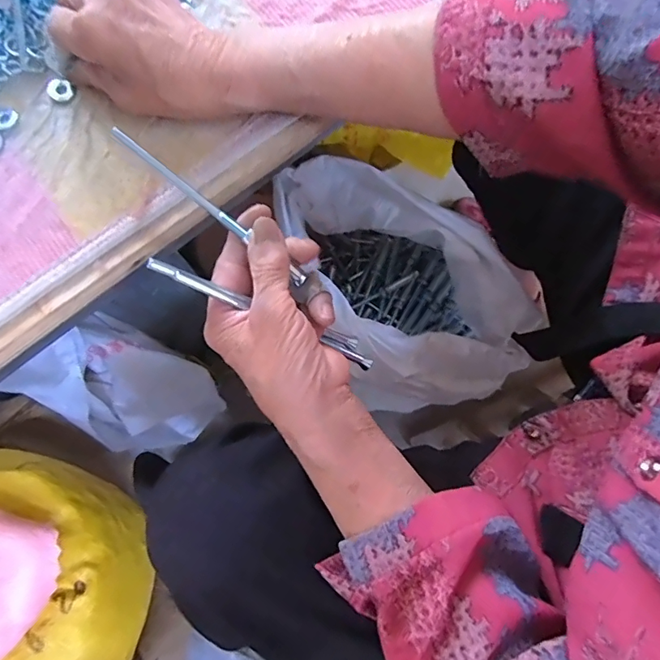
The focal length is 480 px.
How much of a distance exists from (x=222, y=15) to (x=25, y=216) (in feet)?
0.667

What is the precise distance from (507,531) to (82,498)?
0.342 m

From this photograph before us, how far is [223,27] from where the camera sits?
0.352 m

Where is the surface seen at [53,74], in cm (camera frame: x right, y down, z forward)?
(-20.2, -18.7, 34.7)

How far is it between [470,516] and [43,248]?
328 millimetres

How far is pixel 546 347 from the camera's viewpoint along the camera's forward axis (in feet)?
1.675

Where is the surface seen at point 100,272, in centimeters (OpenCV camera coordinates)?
(-15.3, -3.8, 31.8)

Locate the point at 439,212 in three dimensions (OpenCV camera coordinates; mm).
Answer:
(122, -131, 530)

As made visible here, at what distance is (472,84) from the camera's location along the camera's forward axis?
252 mm

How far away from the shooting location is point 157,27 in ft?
0.949

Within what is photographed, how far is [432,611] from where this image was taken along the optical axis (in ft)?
0.863

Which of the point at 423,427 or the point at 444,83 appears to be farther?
the point at 423,427

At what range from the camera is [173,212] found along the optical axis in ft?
1.052

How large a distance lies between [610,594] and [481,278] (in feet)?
1.155

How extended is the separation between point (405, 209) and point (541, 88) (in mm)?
316

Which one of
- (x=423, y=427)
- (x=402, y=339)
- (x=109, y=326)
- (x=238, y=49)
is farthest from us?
(x=423, y=427)

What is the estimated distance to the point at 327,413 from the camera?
270 millimetres

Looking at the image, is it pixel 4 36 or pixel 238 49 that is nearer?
pixel 238 49

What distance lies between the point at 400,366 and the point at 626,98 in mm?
289

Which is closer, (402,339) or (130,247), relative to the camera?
(130,247)

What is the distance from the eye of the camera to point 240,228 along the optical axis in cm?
29.7

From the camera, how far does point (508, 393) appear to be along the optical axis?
0.759 m

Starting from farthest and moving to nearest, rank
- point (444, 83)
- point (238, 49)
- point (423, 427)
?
point (423, 427)
point (238, 49)
point (444, 83)
